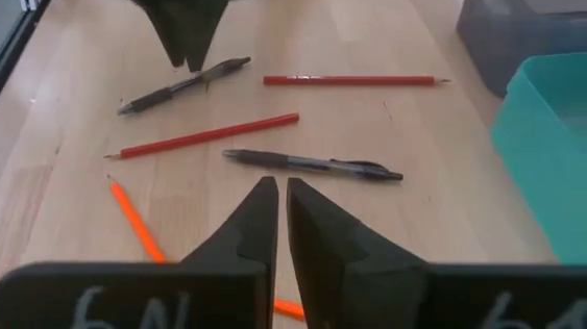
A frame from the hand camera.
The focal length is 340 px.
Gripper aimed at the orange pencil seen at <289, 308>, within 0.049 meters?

No.

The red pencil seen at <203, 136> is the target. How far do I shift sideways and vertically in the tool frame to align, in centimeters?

Left by 5.4 centimeters, then down by 4.8 centimeters.

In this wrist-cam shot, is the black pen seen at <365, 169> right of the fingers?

Yes.

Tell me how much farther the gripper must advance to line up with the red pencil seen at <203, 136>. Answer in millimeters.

187 millimeters.

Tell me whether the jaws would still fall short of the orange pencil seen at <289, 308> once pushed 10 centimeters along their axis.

No.

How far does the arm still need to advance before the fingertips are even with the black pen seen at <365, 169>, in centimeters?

14.5 centimeters.

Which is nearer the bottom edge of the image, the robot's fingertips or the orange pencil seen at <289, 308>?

The orange pencil seen at <289, 308>.

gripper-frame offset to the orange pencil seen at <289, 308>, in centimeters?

Right by 1.3 centimeters, then down by 12.2 centimeters, then forward by 6.8 centimeters.

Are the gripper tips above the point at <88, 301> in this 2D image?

Yes.

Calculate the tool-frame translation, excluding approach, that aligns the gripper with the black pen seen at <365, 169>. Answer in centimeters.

Right by 7.8 centimeters, then down by 6.0 centimeters.

